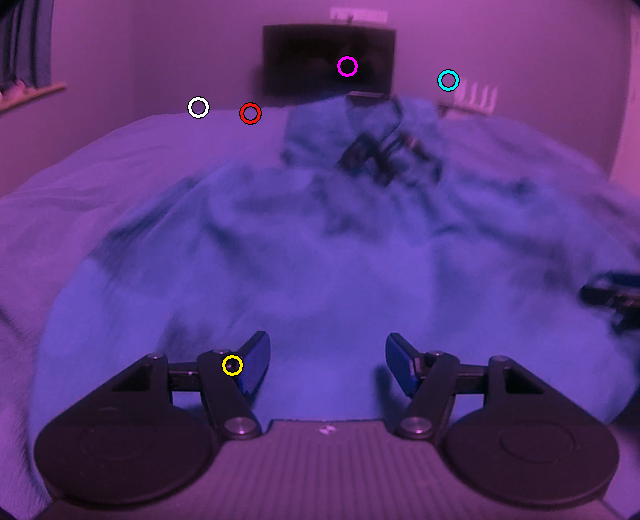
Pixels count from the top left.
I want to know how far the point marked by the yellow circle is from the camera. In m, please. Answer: 0.10m
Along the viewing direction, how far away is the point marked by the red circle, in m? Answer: 0.79m
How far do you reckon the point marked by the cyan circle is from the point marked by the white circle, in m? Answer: 1.67m
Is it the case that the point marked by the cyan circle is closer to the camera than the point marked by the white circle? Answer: Yes
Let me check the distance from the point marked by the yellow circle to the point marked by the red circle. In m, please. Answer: 0.86m
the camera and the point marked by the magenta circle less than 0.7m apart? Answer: No
